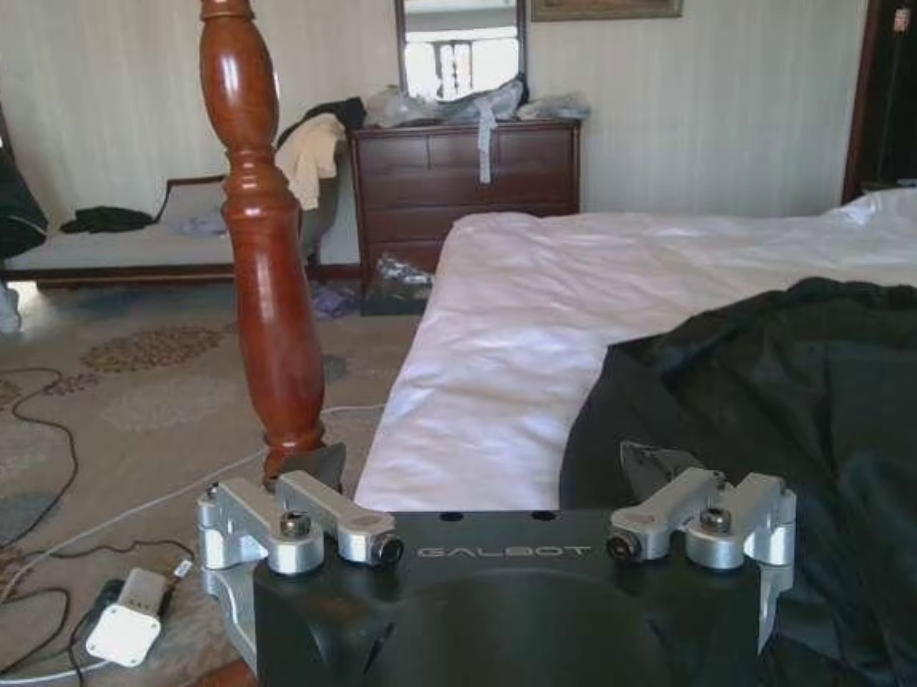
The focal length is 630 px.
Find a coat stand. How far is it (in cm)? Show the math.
Position in the image: (255, 208)
Endpoints: (225, 204), (291, 194)
Apparent span = sqrt((291 - 225)^2 + (204 - 194)^2) = 67 px
True span: about 7.4 cm
Depth = focal length * true span / apparent span = 630 * 7.4 / 67 = 69.6 cm
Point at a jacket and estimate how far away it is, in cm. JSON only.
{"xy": [799, 416], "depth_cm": 45.7}
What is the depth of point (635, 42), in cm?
346.9
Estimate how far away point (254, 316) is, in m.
0.743
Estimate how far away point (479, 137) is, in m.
3.136
